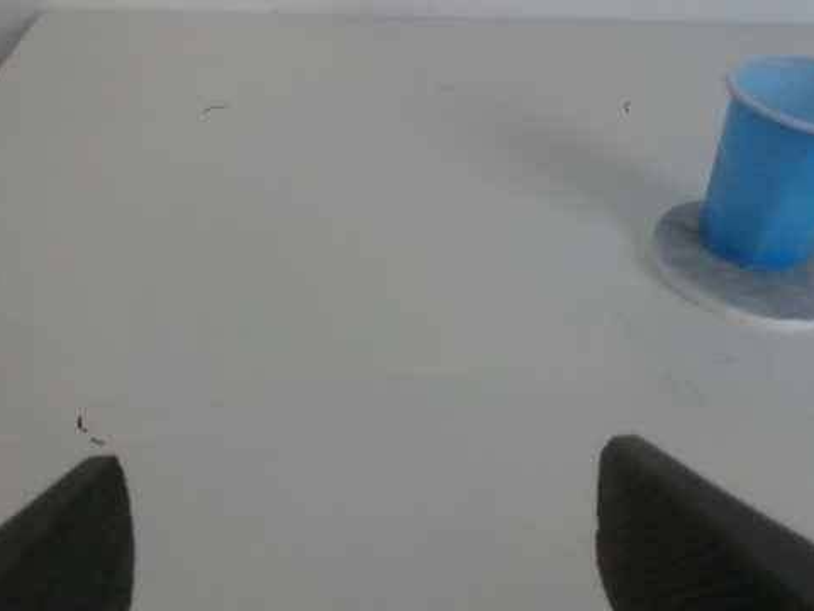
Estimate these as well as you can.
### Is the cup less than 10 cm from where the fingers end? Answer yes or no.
No.

